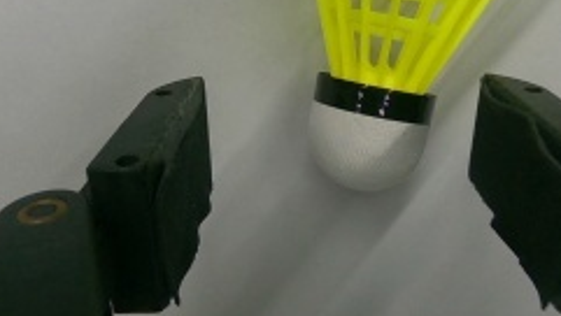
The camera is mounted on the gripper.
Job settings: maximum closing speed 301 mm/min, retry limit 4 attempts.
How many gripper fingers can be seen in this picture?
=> Two
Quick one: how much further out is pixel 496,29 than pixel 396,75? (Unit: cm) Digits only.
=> 3.2
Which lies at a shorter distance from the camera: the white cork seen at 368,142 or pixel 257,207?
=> white cork seen at 368,142
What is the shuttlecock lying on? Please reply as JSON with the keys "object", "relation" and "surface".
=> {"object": "shuttlecock", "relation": "on", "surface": "plain pale grey surface"}
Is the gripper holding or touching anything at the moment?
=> No, the gripper is open and there is nothing held between its fingers.
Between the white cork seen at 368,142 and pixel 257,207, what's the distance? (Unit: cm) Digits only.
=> 3.7
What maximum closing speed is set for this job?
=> 301 mm/min
